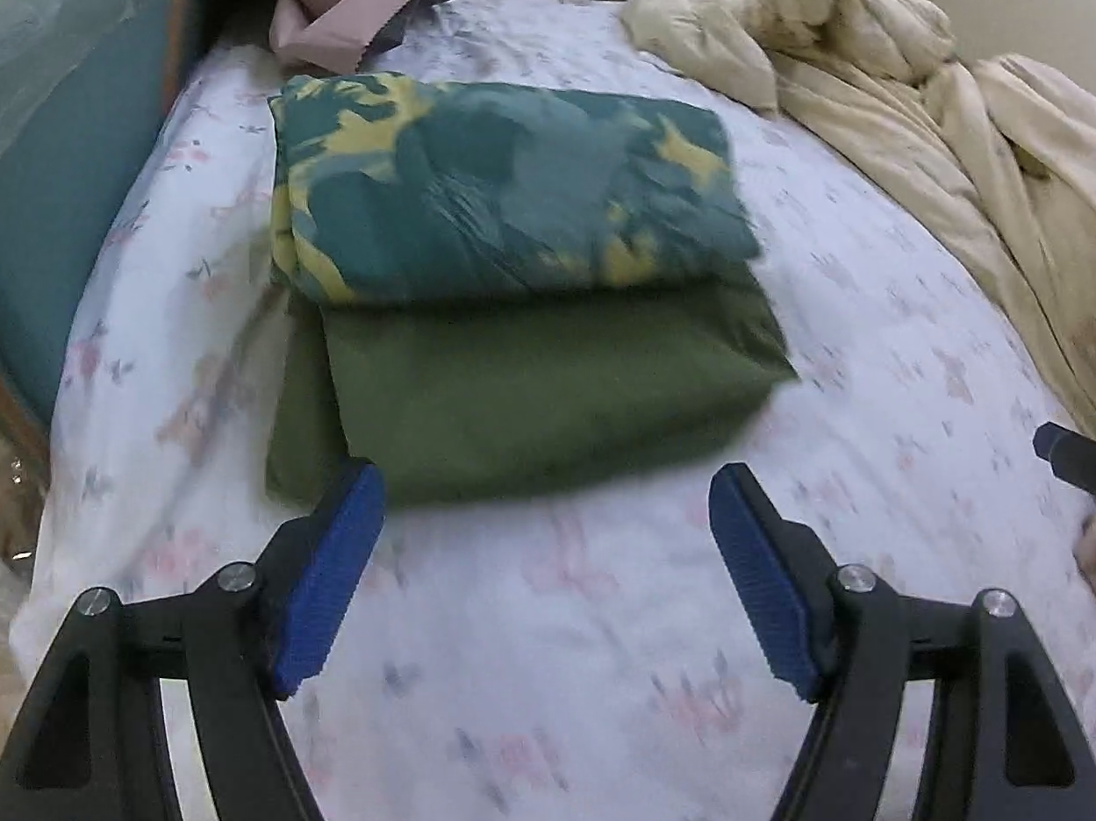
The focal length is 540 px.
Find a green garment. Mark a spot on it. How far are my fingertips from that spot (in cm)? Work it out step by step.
Where the fingertips would meet: at (539, 472), depth ≈ 13.1 cm
Green garment: at (543, 393), depth ≈ 25.2 cm
Forward = object depth − fingertip depth = 25.2 − 13.1 = 12.1 cm
Right of the fingertips ≈ 0.2 cm
Down from the fingertips ≈ -0.6 cm
Distance = √(forward² + right² + down²) = √(12.1² + 0.2² + (-0.6)²) = 12.1 cm
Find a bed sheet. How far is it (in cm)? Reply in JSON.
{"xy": [548, 710], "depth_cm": 19.1}
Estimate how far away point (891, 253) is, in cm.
52.1
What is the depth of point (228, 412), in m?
0.240
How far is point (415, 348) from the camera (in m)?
0.238
